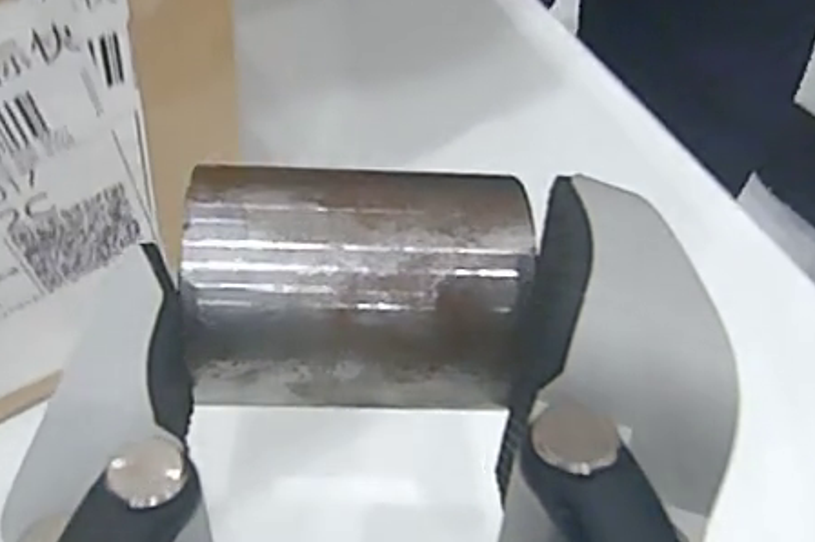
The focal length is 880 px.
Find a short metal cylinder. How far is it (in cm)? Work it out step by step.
Position in the image: (328, 288)
Endpoints: (180, 283), (522, 295)
Size in the image = sqrt((522 - 180)^2 + (295 - 283)^2) = 342 px
Real size ≈ 4.5 cm
Distance from the camera = focal length * real size / size in the image = 880 * 4.5 / 342 = 11.6 cm
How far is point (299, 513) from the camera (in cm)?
23.8
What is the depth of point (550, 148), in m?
0.313
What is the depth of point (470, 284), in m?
0.117
